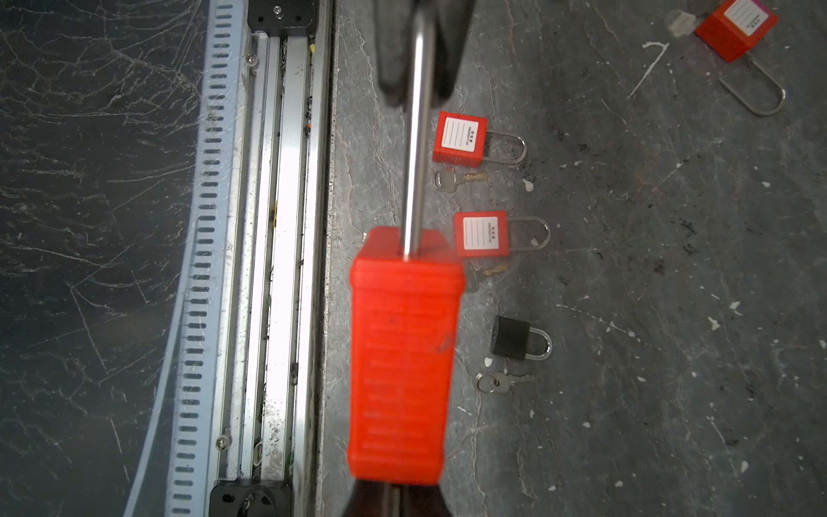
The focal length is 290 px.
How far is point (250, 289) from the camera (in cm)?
28.0
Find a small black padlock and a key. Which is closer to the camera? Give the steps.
Small black padlock: at (509, 334), depth ≈ 25.4 cm
Key: at (446, 178), depth ≈ 28.3 cm
Comparison: 25.4 < 28.3
Closer: small black padlock
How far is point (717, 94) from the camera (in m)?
0.28
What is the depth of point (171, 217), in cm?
28.8
